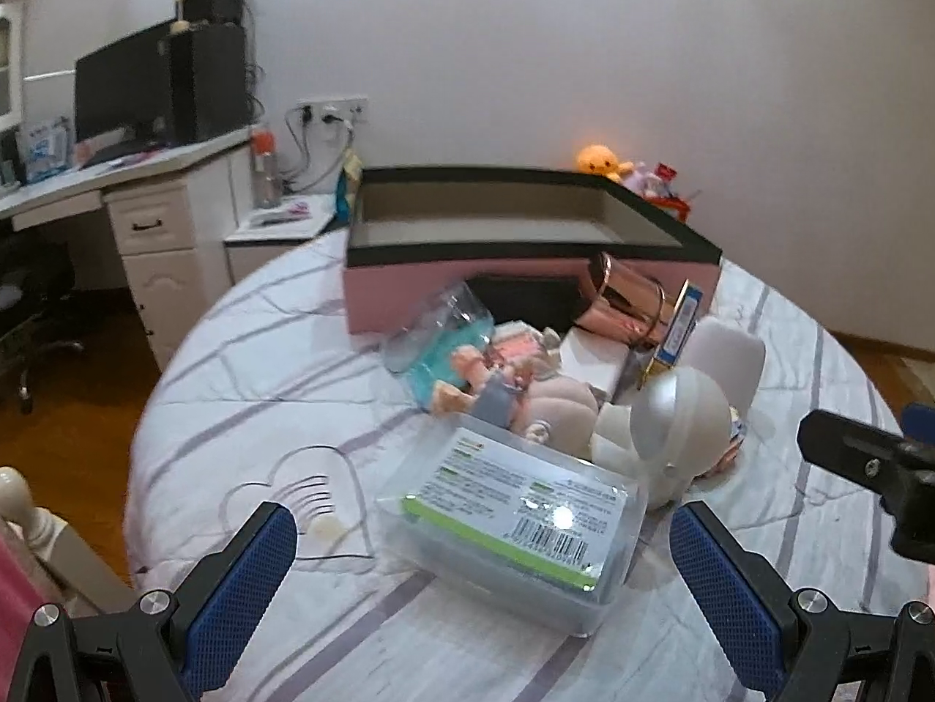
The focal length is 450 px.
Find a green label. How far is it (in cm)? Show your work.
Pixel: (512, 516)
Edges: (430, 469), (613, 542)
Size in pixels = √((613 − 430)² + (542 − 469)²) = 197 px
Physical size ≈ 7.0 cm
Depth = focal length × physical size ÷ size in pixels = 450 × 7.0 ÷ 197 = 16.0 cm
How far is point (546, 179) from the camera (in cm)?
47.6
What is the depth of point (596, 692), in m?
0.122
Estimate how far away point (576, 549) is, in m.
0.138
